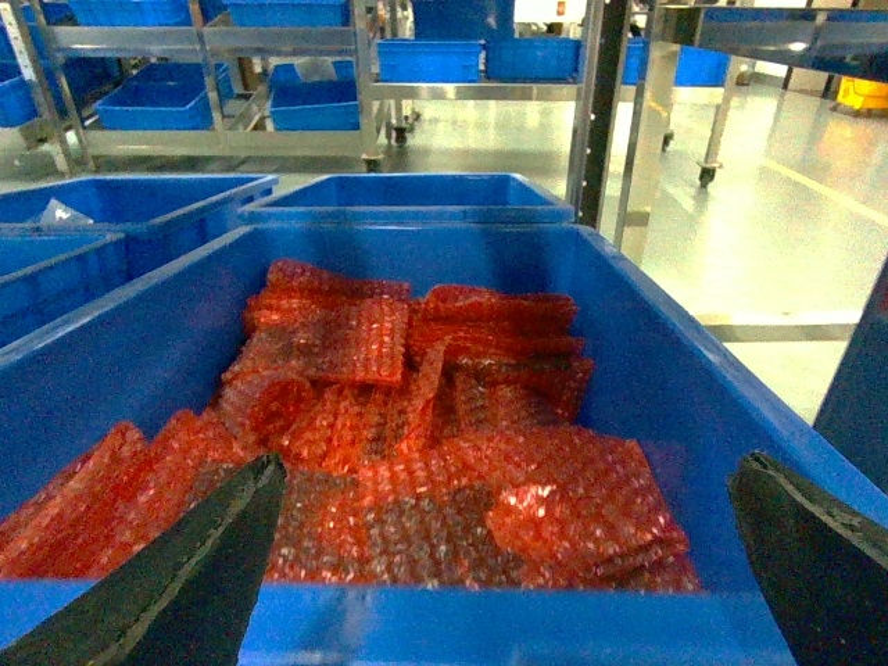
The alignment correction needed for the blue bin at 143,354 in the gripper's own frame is 8.3 inches to the left and 4.4 inches down.
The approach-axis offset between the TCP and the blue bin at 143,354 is 8.8 inches.
